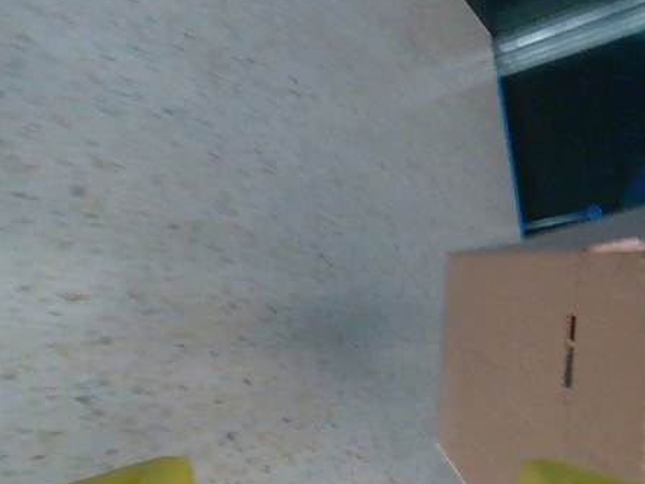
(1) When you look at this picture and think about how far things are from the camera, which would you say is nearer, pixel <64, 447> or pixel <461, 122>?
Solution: pixel <64, 447>
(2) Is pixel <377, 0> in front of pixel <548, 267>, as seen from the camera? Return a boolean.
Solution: False
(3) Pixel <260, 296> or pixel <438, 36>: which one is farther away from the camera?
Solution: pixel <438, 36>
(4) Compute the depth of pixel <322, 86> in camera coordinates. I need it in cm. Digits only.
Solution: 37.0
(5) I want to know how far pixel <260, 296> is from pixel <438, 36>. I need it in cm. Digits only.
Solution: 43.0
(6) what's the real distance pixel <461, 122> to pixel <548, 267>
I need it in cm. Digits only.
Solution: 45.1
